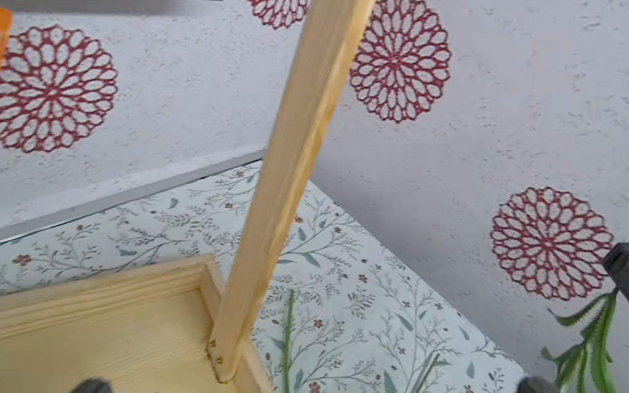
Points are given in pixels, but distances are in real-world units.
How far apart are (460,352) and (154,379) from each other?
43.1 centimetres

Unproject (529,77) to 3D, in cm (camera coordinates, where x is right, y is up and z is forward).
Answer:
(31.7, 16.6, 59.6)

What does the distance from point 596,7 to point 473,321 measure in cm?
51.5

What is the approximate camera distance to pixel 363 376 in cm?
56.2

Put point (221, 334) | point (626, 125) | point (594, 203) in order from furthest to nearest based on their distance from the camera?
point (594, 203) → point (626, 125) → point (221, 334)

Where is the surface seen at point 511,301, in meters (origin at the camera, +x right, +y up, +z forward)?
(0.332, -0.165, 0.709)

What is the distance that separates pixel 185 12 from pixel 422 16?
0.38 metres

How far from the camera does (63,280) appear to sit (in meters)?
0.54

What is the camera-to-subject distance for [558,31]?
55.6 centimetres

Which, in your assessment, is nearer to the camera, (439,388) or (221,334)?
(221,334)

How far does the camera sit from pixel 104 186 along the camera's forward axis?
67.3cm

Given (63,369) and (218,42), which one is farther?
(218,42)

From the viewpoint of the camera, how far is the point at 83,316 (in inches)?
19.62

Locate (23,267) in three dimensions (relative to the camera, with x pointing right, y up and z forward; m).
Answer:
(-0.357, -0.080, 0.529)

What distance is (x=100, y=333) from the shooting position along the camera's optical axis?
493 millimetres

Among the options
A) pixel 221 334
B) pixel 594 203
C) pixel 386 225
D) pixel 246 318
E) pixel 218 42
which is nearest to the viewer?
pixel 246 318

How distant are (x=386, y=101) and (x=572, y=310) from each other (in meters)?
0.44

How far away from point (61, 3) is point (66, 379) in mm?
389

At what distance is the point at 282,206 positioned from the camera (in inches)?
14.15

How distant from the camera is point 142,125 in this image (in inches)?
25.89

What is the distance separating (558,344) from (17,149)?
32.63 inches

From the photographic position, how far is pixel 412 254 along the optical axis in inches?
32.40

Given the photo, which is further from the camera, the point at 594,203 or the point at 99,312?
the point at 594,203
